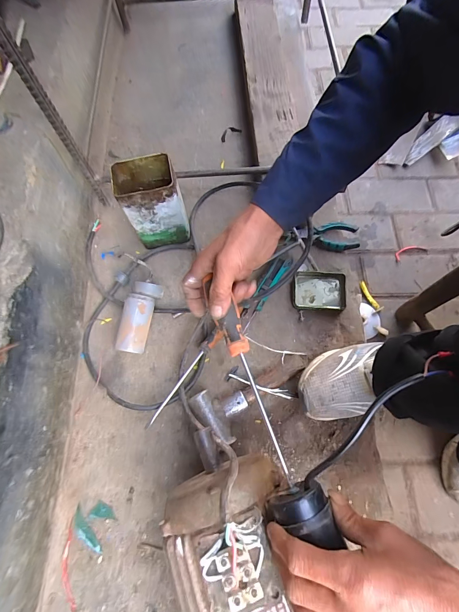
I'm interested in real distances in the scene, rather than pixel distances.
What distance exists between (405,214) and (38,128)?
892mm

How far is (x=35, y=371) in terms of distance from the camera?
0.426 meters

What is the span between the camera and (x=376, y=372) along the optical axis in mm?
413

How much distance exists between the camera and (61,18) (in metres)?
0.629

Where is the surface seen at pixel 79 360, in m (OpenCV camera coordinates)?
(-0.269, 0.098, 0.531)

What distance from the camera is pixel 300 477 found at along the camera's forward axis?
468 millimetres

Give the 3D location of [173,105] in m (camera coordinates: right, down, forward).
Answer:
(-0.145, -0.524, 0.776)

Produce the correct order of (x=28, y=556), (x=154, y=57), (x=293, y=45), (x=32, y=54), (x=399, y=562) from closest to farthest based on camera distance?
(x=399, y=562) < (x=28, y=556) < (x=32, y=54) < (x=293, y=45) < (x=154, y=57)

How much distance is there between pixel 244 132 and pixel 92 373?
2.027 ft

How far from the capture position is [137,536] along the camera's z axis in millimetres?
445

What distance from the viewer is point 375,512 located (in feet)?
1.526

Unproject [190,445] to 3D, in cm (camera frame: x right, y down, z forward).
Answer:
(-6.4, 23.1, 49.1)

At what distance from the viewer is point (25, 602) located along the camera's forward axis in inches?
15.22

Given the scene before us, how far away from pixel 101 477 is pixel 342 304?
0.501m

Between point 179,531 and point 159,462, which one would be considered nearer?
point 179,531

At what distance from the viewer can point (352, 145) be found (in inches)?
12.41

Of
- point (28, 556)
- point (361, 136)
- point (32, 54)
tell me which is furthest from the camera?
point (32, 54)

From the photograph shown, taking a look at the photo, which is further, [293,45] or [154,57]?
[154,57]

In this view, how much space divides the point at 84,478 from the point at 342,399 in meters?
0.420

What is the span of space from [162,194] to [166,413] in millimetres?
361

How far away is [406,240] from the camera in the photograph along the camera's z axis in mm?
813

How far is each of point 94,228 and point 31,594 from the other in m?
0.597

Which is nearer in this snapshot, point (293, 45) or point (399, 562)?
point (399, 562)
